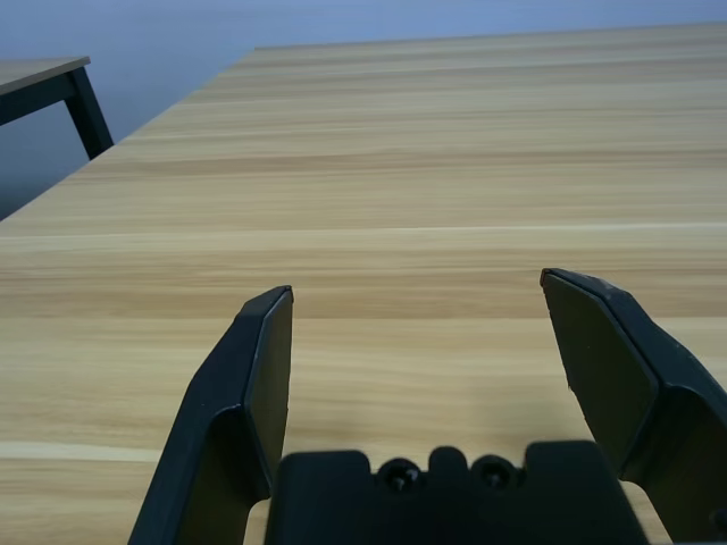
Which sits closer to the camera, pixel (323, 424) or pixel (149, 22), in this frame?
Pixel (323, 424)
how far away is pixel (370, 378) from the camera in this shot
About 17.3 centimeters
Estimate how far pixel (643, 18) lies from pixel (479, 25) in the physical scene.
About 23.1 centimeters
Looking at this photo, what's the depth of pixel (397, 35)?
About 69.6 centimeters
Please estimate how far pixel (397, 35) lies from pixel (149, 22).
About 41.2 centimeters
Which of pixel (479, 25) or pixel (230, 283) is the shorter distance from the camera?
Pixel (230, 283)
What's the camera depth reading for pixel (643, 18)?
About 64.4 centimeters
